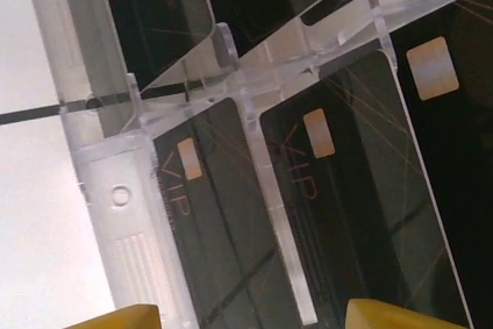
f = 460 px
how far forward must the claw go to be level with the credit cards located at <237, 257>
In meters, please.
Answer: I'd say 0.03 metres.
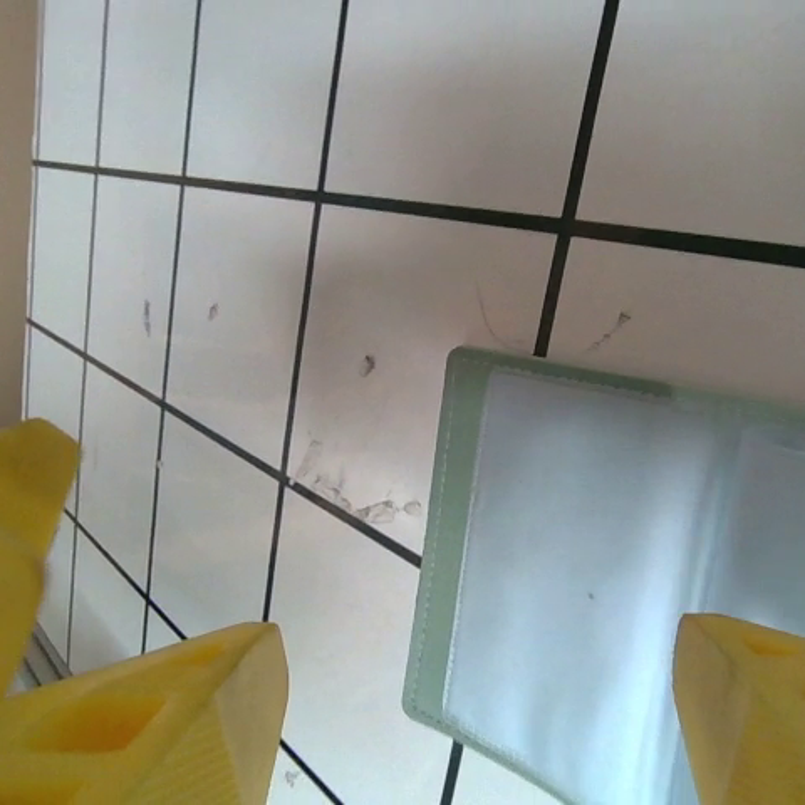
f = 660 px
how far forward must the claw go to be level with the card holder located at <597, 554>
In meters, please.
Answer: I'd say 0.06 metres.
